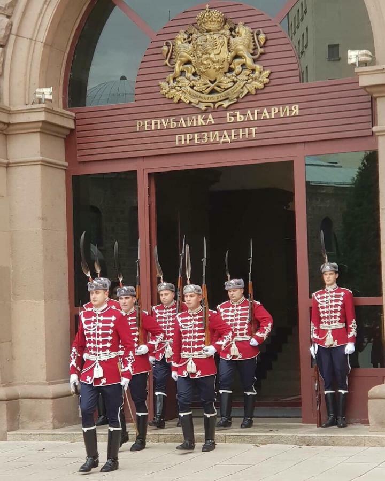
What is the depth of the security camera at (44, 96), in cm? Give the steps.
Edges: (33, 94), (52, 94)
Physical span ≈ 23.6 cm
Span in the image = 52 - 33 = 19 px
Focal length ≈ 970 px
Distance from the camera = focal length · physical span / span in the image = 970 · 23.6 / 19 = 1204.8 cm
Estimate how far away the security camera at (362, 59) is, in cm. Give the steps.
Edges: (347, 58), (374, 58)
Physical span ≈ 29.9 cm
Span in the image = 374 - 347 = 27 px
Distance from the camera = focal length · physical span / span in the image = 970 · 29.9 / 27 = 1074.2 cm
